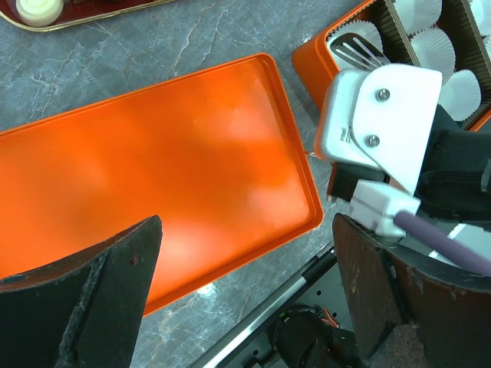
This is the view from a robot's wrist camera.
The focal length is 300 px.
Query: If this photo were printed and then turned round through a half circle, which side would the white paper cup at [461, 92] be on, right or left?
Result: Left.
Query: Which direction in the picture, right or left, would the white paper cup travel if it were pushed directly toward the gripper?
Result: Left.
